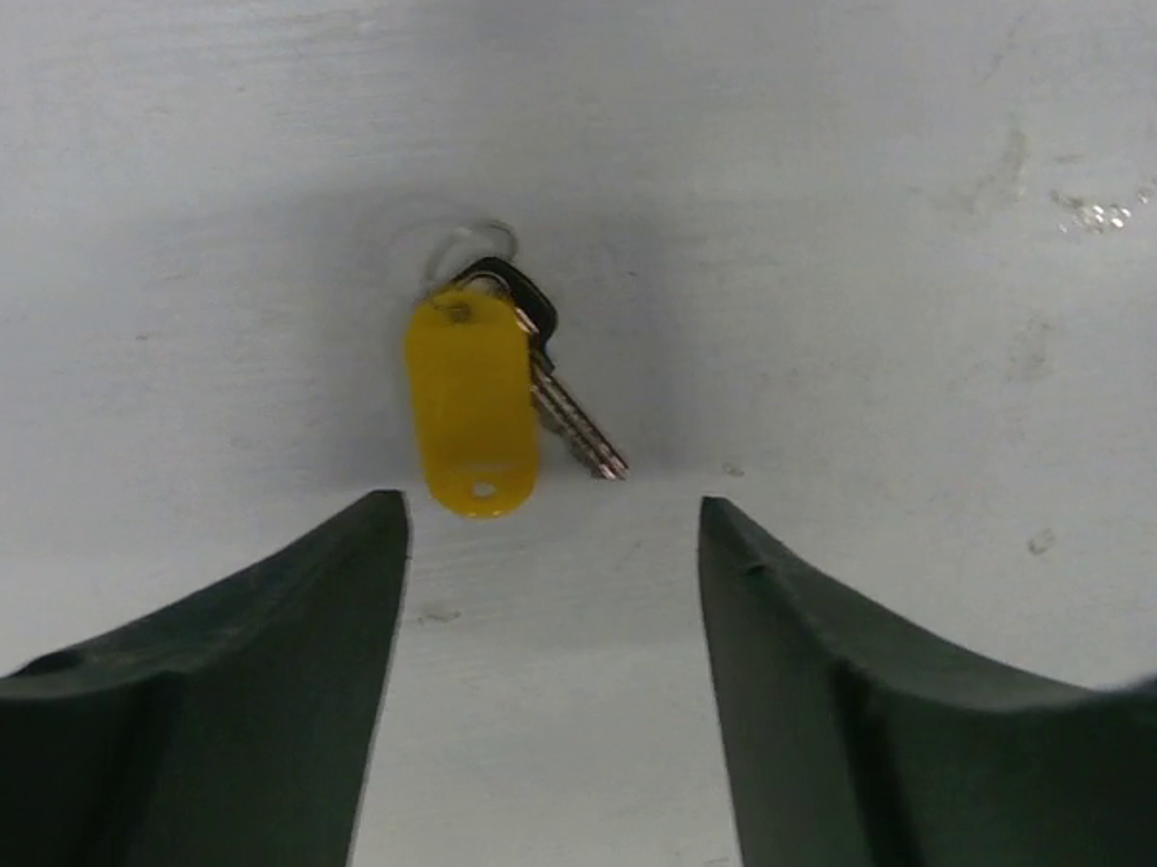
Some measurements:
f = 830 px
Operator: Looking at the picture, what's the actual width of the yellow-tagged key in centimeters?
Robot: 2.2 cm
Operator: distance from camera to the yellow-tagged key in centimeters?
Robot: 14.5 cm
